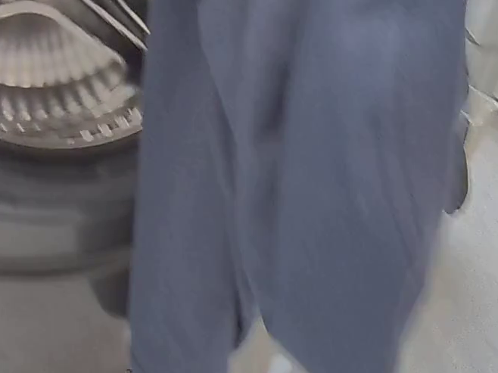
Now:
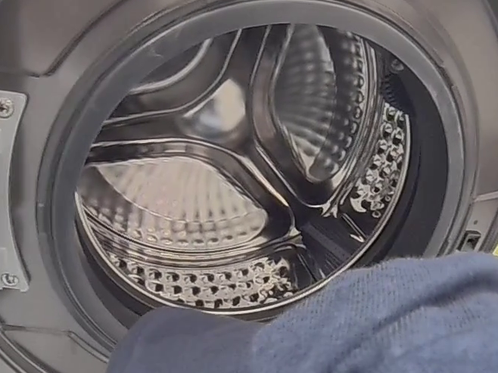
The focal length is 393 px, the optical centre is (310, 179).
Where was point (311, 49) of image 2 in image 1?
out of view
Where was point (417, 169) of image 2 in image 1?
out of view
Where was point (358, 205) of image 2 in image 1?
hidden
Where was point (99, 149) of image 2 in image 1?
out of view
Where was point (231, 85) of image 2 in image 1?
out of view
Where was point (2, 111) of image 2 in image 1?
out of view
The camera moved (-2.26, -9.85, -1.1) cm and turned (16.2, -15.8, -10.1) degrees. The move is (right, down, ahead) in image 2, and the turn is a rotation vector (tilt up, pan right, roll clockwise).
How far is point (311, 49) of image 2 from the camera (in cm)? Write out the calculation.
Same point in image 1: out of view, so can't triangulate
Estimated depth ≈ 54.0 cm
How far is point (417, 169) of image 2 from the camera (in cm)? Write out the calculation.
Same point in image 1: out of view, so can't triangulate
Estimated depth ≈ 36.0 cm
